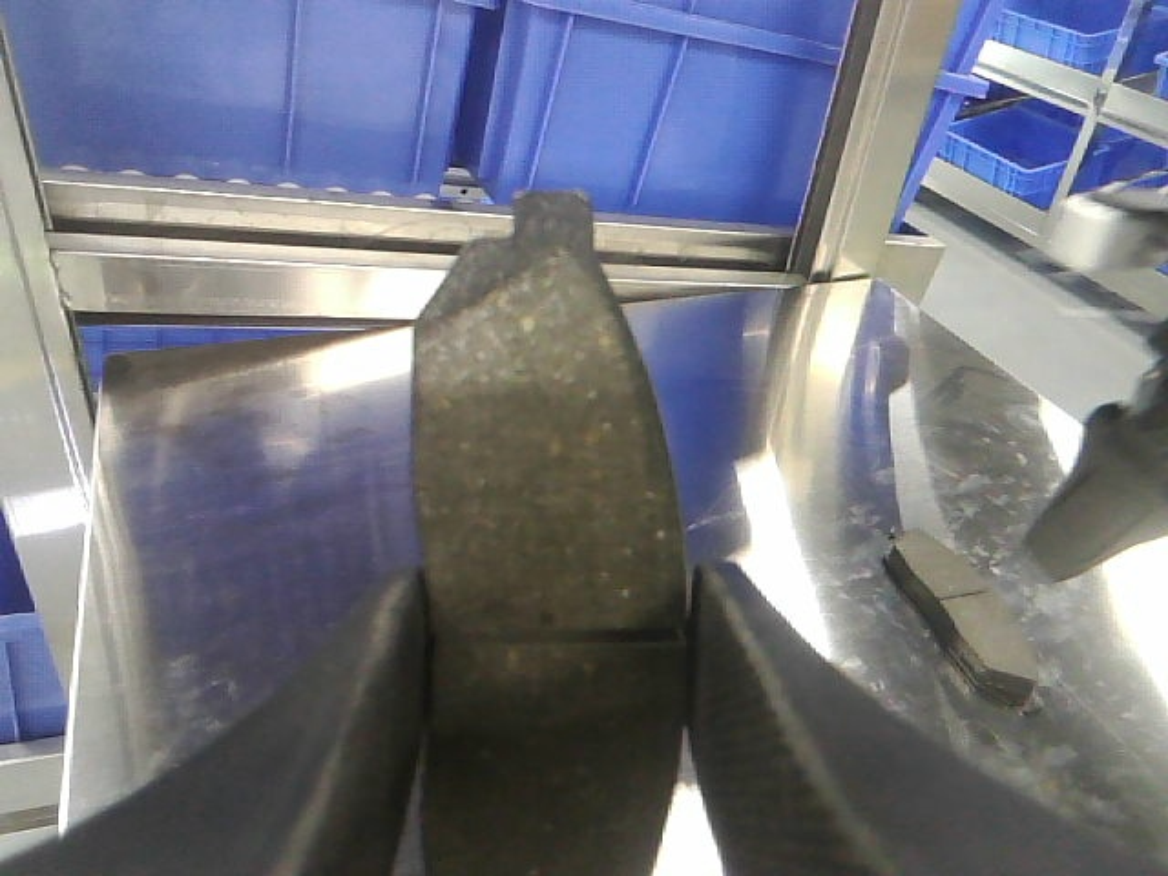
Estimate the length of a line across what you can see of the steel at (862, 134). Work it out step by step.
Real size ≈ 7.3 cm
Edge pixels: (828, 125), (912, 148)
Size in pixels = √((912 − 828)² + (148 − 125)²) = 87 px
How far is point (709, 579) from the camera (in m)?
0.113
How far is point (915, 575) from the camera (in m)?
0.464
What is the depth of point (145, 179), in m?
0.615
